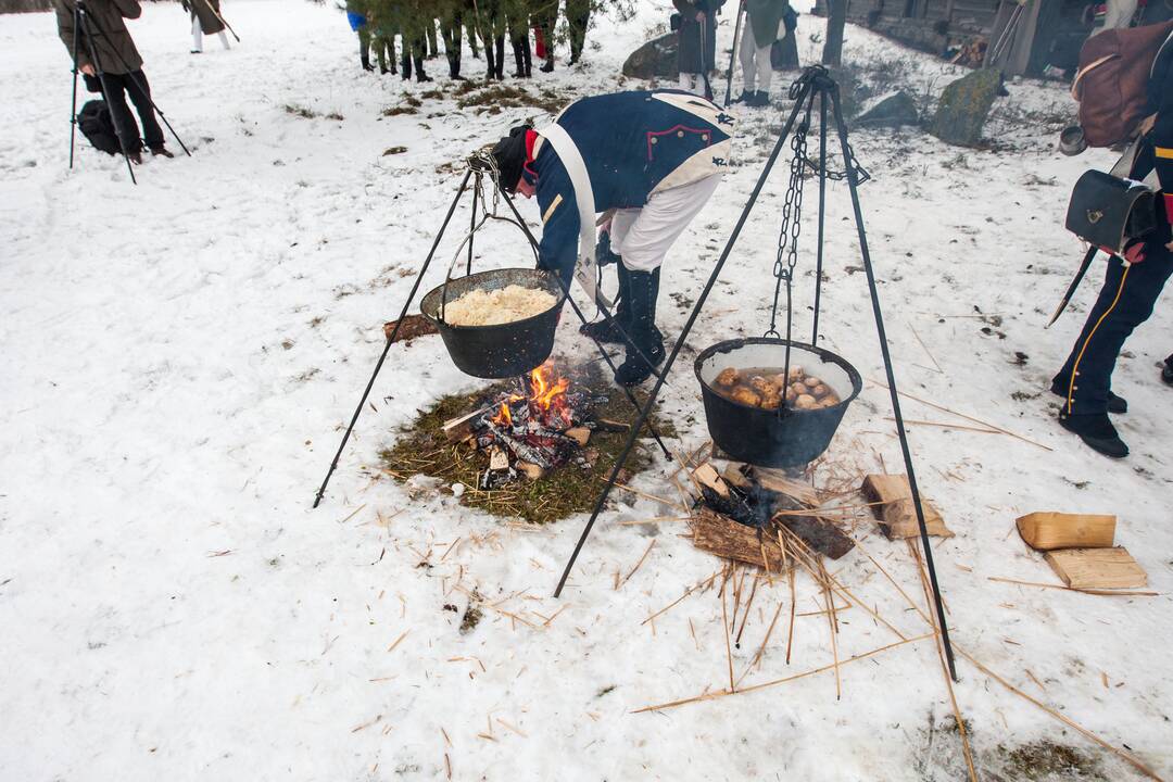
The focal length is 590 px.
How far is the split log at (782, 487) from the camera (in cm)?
328.3
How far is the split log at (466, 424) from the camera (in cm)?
378.9
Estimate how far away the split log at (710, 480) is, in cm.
329.7
